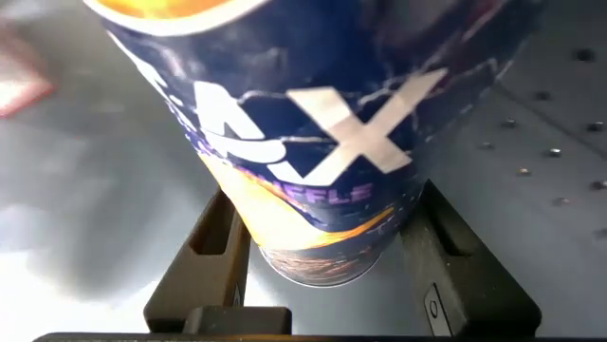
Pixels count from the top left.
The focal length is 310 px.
Judging by depth only, is point (x=25, y=301) nearer to the viewer than point (x=55, y=163)? Answer in JSON.
=> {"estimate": true}
I want to know how far point (x=108, y=119) is from the camera. [centimetres] Answer in JSON.
=> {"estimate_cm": 24.7}
how far apart point (x=55, y=163) and point (x=155, y=247)
[centimetres] Answer in JSON.
=> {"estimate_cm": 10.9}
In this image, which is closer: point (x=155, y=247) or point (x=64, y=87)? Answer in JSON.
=> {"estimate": "point (x=155, y=247)"}
